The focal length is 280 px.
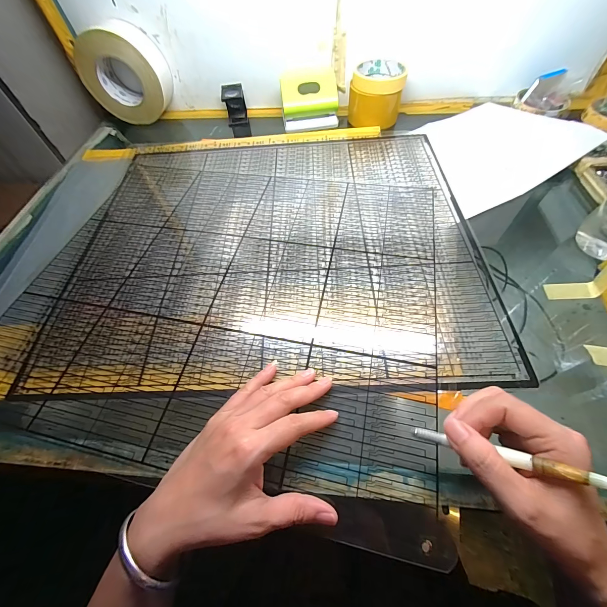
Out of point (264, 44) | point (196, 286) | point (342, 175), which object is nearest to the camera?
point (196, 286)

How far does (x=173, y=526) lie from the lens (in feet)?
0.610

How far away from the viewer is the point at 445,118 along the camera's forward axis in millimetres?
528

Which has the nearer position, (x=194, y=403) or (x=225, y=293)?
(x=194, y=403)

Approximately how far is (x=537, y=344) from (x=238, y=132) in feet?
2.271

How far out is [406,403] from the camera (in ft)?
0.842

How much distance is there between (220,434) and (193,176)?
0.416 m

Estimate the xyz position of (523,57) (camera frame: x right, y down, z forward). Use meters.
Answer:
(0.379, -0.424, 0.489)

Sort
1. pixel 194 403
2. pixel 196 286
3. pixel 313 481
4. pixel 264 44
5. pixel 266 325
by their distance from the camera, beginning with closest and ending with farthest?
pixel 313 481 < pixel 194 403 < pixel 266 325 < pixel 196 286 < pixel 264 44

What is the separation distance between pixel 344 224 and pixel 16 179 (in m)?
1.159

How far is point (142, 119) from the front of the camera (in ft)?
1.865

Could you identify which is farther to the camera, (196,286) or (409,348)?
(196,286)

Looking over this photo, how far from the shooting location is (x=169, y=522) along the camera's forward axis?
0.615 ft

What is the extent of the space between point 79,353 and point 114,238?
0.176 metres

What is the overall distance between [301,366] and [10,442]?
0.281 metres

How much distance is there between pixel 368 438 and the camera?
24.4 cm

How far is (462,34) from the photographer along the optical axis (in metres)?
0.489

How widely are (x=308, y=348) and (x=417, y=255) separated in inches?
7.09

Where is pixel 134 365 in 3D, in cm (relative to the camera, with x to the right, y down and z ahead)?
(-17.5, 6.5, 29.3)

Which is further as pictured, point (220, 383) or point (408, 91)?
point (408, 91)

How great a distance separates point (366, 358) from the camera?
0.915 feet

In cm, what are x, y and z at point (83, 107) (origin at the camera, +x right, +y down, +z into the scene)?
(-56.7, -50.5, 72.9)

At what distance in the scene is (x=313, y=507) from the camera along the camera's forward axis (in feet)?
0.688
